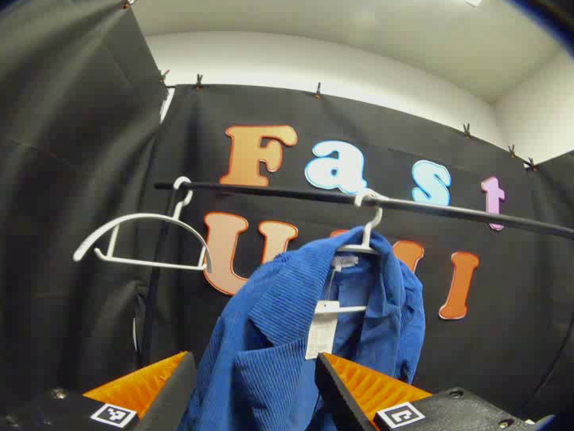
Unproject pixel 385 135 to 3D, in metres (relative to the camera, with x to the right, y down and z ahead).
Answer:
(0.425, -0.386, 0.983)

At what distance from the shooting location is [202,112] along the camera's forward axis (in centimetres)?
95.2

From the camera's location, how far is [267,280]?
0.258 metres

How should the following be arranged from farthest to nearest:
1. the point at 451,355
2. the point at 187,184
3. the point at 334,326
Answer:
the point at 451,355
the point at 187,184
the point at 334,326

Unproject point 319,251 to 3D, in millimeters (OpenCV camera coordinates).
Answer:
(36, 44, 274)

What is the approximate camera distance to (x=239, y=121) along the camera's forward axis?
947mm

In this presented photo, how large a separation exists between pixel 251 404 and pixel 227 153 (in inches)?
35.15

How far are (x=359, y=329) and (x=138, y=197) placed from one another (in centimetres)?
89.7

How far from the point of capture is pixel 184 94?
98.9cm

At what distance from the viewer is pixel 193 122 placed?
3.116 feet

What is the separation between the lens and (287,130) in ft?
3.081

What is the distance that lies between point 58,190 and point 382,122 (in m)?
1.205

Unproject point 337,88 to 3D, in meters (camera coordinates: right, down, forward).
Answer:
(0.257, -0.688, 1.068)

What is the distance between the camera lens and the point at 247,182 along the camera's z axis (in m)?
0.881

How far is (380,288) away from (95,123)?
84.9 centimetres

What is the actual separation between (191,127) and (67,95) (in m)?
0.575

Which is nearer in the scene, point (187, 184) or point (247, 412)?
point (247, 412)

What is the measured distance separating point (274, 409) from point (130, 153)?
0.950 metres

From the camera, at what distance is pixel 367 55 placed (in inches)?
44.68

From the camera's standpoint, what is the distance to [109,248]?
0.988 feet

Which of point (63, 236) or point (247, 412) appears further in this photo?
point (63, 236)

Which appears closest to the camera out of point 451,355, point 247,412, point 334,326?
point 247,412

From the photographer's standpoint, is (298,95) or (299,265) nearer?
(299,265)
